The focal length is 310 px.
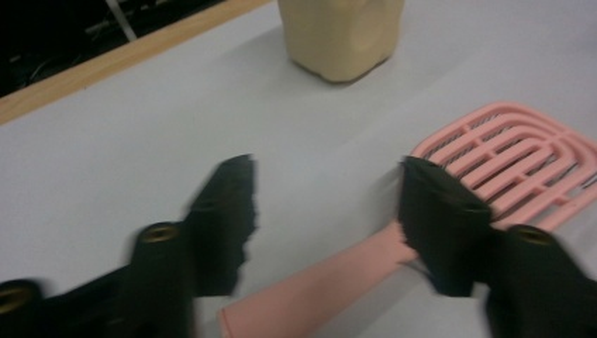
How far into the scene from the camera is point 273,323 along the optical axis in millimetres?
125

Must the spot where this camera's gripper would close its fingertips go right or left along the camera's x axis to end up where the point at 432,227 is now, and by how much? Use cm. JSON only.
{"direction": "right", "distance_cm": 2.7}

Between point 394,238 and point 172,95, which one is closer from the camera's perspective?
point 394,238

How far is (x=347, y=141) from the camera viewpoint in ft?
0.74

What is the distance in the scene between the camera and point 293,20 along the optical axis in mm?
242

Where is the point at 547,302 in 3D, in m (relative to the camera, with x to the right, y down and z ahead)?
(0.043, 0.023, 0.052)

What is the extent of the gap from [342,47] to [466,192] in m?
0.18

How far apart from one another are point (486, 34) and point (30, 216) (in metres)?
0.41

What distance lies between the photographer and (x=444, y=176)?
8.7 centimetres

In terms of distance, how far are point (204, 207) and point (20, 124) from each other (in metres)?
0.32

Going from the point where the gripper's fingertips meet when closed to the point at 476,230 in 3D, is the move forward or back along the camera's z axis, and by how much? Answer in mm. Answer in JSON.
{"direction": "back", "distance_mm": 42}

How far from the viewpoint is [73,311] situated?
0.06 metres

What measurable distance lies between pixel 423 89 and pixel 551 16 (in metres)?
0.17

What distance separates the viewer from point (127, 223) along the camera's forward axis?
20.4cm

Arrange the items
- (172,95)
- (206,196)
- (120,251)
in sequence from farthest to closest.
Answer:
(172,95) > (120,251) > (206,196)

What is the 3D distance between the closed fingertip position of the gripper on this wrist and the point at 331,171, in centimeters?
9.9

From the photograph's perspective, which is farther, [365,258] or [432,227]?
[365,258]

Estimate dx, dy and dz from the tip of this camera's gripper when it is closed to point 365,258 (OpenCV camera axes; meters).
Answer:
(0.022, 0.035, 0.033)

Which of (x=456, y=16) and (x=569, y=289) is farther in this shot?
(x=456, y=16)

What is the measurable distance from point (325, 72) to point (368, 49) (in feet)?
0.12

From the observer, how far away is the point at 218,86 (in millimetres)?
284

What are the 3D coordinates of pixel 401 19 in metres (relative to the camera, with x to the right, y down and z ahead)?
(0.109, -0.158, 0.320)

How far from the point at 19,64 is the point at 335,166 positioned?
6.488 feet

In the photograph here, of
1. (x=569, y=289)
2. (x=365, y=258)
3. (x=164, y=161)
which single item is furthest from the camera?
(x=164, y=161)

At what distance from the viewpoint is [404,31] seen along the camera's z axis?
0.30m

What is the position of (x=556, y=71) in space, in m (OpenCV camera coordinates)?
(0.210, -0.080, 0.247)

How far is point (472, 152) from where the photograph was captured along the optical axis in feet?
0.55
